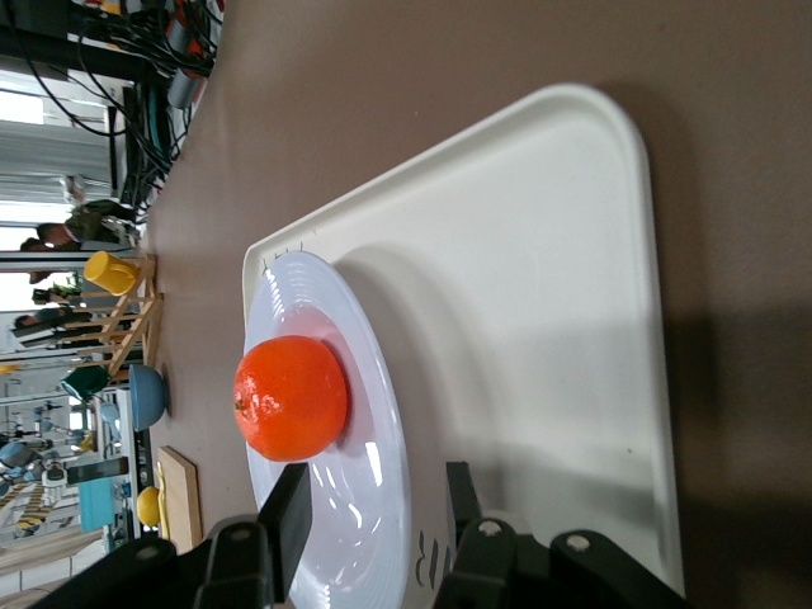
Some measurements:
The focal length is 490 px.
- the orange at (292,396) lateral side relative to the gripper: left
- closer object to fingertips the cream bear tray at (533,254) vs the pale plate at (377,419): the pale plate
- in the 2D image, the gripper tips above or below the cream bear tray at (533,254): below
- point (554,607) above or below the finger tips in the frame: below
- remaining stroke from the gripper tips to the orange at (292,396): 10.5 centimetres
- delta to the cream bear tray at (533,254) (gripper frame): 5.6 centimetres to the right, then 7.6 centimetres up, then 2.4 centimetres forward
